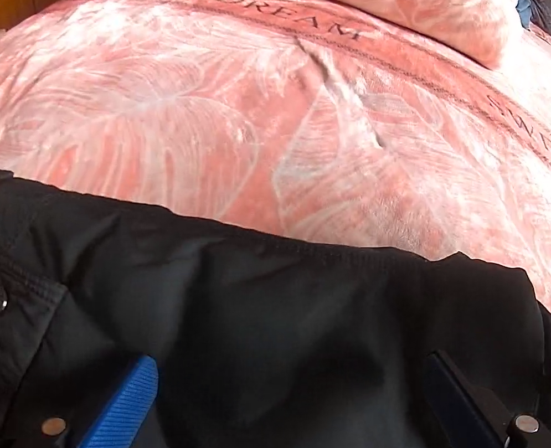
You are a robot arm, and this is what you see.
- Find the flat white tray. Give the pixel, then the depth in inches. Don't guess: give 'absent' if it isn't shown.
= absent
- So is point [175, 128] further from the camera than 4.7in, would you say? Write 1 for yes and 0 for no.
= 1
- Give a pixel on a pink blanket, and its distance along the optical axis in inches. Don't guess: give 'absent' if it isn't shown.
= [233, 100], 10in
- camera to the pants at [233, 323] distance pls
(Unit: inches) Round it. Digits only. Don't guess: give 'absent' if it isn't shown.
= 4
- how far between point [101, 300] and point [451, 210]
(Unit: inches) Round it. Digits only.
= 9
